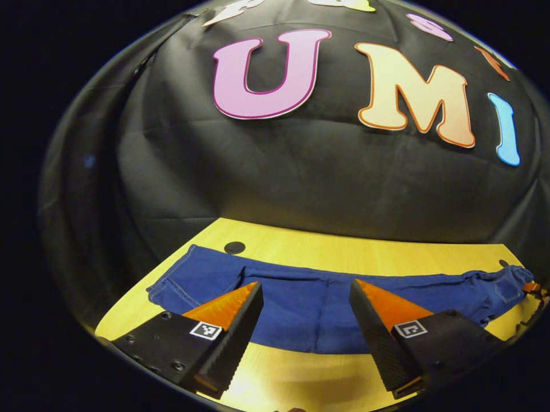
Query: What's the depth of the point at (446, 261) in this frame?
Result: ~11.3 inches
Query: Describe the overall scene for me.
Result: A wide fisheye view shows a gripper's two fingers over a light wooden table with a length of folded blue fabric, likely a garment, lying across it. Behind the table is a black cloth backdrop decorated with large colorful letters.
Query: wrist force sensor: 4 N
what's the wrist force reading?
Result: 4 N
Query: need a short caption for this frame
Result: Gripper above folded blue fabric on table
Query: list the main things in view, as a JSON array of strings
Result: ["gripper fingers", "square black-and-white markers", "folded blue fabric", "wooden table", "black backdrop", "colorful cutout letters"]
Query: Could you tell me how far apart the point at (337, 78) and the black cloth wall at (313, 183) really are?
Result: ~11.2 inches
